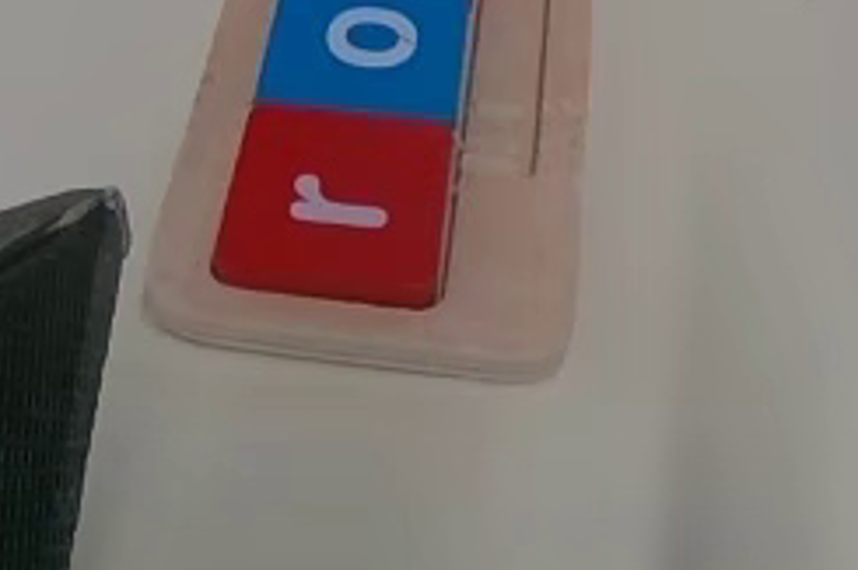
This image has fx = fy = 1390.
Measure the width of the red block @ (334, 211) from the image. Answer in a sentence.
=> Edge to edge, the red block @ (334, 211) spans 3.4 centimetres.
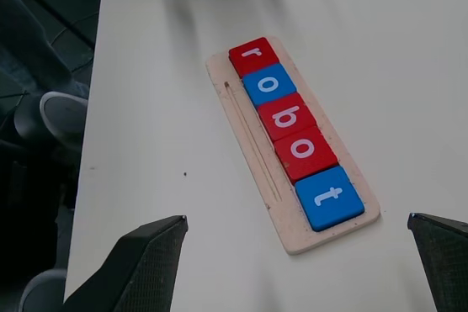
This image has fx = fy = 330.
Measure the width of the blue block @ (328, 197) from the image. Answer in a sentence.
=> Edge to edge, the blue block @ (328, 197) spans 2.9 centimetres.
